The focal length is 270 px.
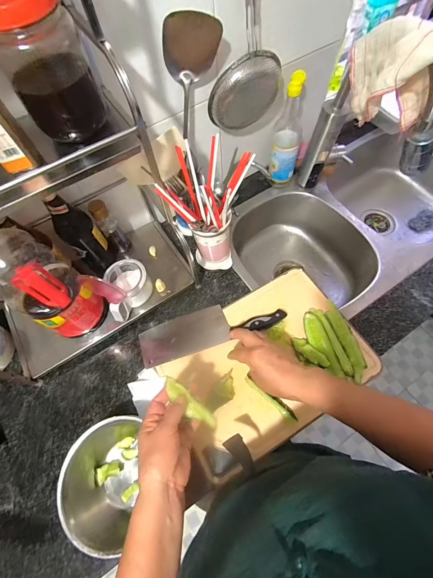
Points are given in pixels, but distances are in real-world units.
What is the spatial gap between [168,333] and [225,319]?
129 millimetres

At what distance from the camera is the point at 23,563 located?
1.476 ft

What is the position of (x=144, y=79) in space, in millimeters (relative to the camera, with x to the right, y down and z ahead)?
(-121, -352, 458)

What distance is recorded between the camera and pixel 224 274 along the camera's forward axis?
0.66m

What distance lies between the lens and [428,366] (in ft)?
4.32

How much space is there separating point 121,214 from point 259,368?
0.50 m

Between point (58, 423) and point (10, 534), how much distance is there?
6.90 inches

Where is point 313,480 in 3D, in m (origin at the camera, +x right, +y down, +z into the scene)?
(0.099, 0.194, 0.278)

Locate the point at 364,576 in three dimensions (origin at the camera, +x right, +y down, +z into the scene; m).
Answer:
(0.104, 0.200, 0.190)

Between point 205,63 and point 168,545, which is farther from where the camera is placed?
point 205,63

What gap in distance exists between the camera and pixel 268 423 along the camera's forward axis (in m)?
0.50

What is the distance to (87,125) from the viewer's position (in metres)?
0.37

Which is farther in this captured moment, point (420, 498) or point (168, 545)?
point (168, 545)

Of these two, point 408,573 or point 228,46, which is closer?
point 408,573

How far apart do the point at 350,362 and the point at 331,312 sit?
0.11 m

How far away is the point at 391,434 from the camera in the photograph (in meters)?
0.34

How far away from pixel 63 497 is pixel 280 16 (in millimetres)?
920

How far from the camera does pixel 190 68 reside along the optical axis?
47.5cm

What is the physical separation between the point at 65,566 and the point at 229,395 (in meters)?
0.38

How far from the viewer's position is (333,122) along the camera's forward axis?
606 mm

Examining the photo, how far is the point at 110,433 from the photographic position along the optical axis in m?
0.54

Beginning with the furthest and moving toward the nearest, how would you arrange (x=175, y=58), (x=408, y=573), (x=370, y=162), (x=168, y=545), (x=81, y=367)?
(x=370, y=162) > (x=81, y=367) > (x=175, y=58) > (x=168, y=545) > (x=408, y=573)

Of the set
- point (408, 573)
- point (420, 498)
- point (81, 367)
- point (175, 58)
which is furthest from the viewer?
point (81, 367)
